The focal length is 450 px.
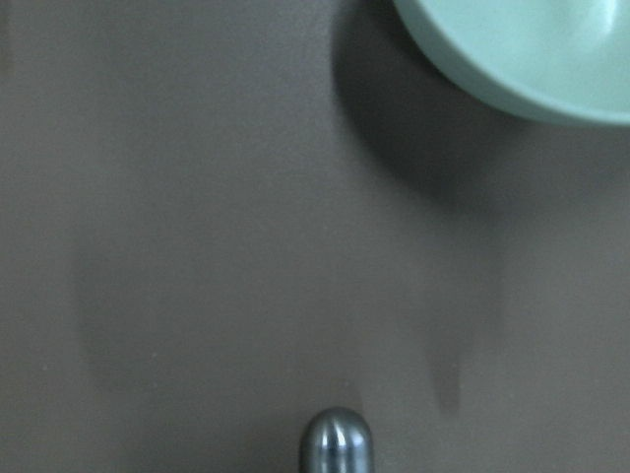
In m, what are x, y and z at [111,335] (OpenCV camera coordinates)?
(-0.076, 0.037, 0.168)

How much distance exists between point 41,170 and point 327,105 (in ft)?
0.355

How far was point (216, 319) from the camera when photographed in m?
0.170

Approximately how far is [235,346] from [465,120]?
12.2cm

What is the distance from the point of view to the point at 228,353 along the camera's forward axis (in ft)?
0.559

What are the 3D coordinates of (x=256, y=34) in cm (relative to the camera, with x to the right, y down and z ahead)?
(-2.2, -7.5, 17.0)

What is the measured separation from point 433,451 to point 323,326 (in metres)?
0.064

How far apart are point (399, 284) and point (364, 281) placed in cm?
1.3

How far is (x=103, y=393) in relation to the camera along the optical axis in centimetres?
16.8

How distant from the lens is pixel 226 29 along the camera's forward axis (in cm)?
17.0

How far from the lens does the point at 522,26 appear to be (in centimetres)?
17.2

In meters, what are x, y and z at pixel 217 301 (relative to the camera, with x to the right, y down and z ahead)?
(-0.037, 0.025, 0.170)

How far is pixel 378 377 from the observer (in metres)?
0.173

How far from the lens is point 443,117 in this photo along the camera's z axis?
0.571ft

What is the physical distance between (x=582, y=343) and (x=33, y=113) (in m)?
0.225

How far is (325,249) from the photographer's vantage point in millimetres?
172

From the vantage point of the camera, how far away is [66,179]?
6.59 inches

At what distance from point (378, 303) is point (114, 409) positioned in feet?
0.347
